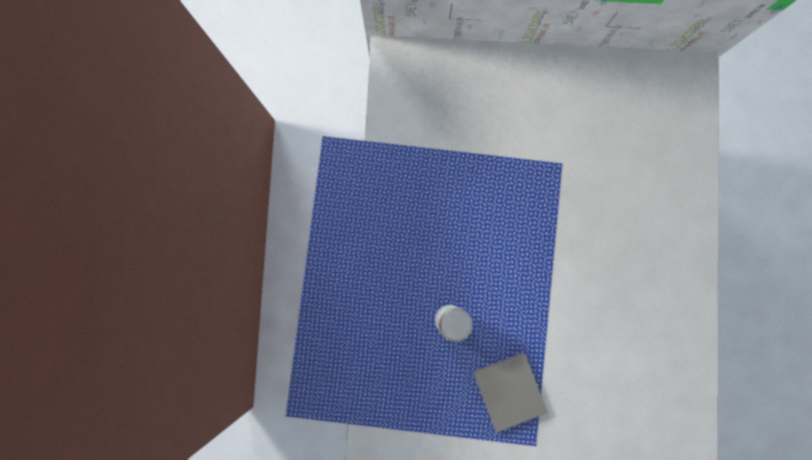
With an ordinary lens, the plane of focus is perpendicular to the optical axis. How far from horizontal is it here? 5 degrees.
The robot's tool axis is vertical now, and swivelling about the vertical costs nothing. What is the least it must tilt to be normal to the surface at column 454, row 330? 0 degrees.
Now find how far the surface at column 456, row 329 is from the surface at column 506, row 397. 19.4 centimeters.
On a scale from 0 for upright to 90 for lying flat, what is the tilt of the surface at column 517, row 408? 90 degrees.
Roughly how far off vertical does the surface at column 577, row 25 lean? 0 degrees.
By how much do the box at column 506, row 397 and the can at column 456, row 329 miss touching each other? 7.3 centimeters.
